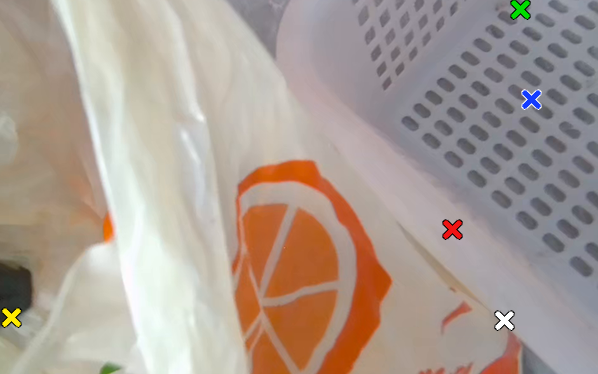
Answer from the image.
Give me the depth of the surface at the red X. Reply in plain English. About 0.162 metres.
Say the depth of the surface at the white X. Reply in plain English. Close to 0.152 metres.
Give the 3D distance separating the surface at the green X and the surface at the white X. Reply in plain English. I'd say 0.187 metres.
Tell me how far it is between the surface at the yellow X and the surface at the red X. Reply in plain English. Just about 0.151 metres.
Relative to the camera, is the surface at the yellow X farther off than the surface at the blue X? No
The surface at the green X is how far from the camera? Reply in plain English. Approximately 0.269 metres.
